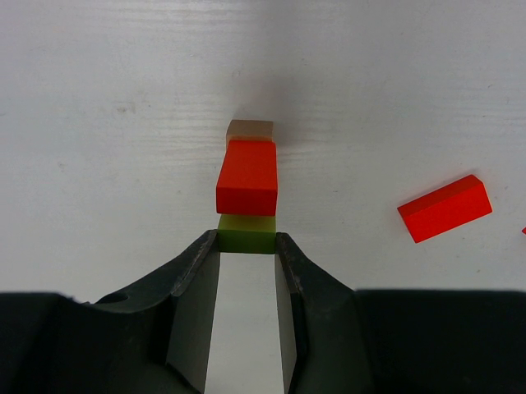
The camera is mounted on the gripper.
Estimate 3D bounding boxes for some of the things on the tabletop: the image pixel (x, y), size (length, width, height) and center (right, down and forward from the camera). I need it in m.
1. brown wooden block: [238, 130], [0.024, 0.005, 0.025], [-0.007, -0.037, 0.176] m

